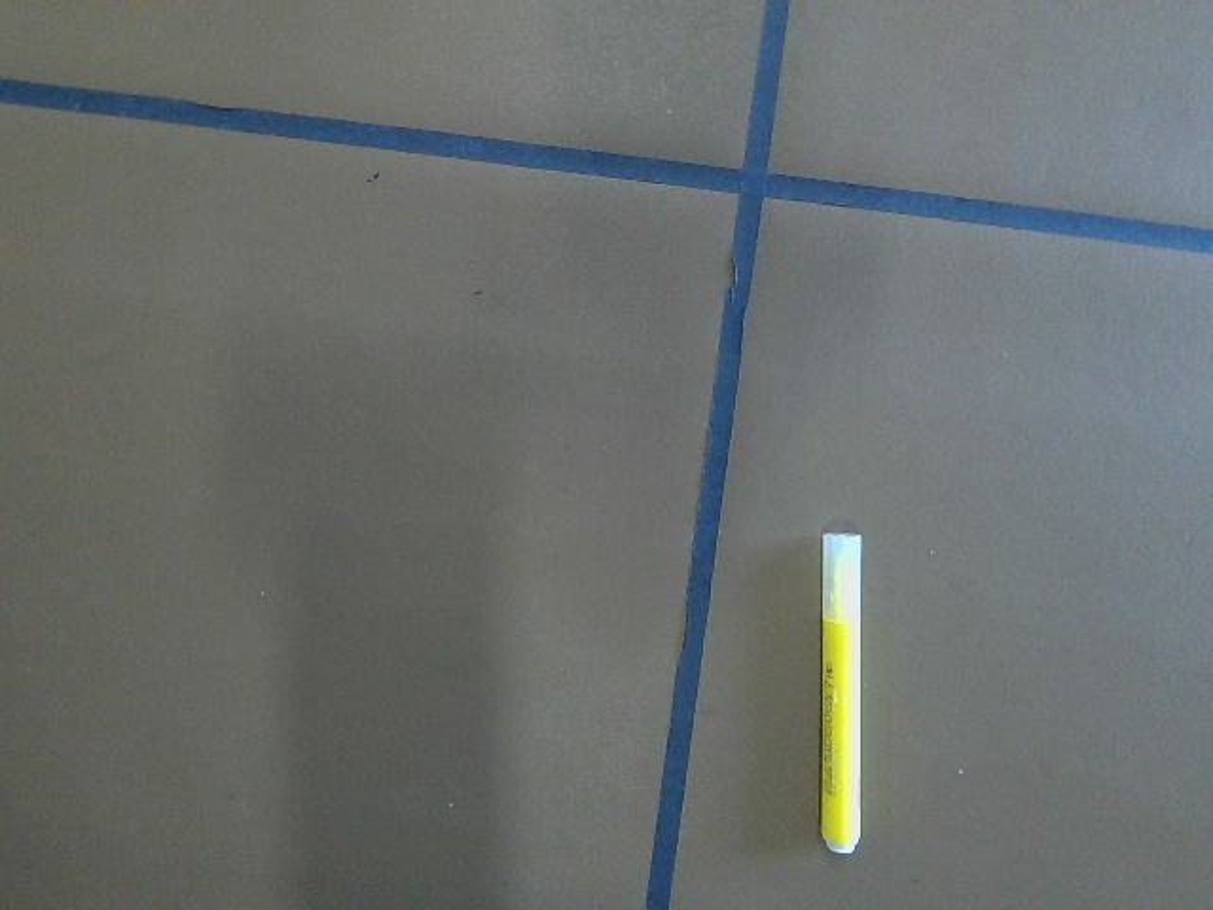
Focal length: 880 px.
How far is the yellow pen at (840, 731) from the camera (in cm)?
37.0
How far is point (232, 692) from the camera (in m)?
0.38
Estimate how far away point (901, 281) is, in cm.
37.2
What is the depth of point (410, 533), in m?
0.38
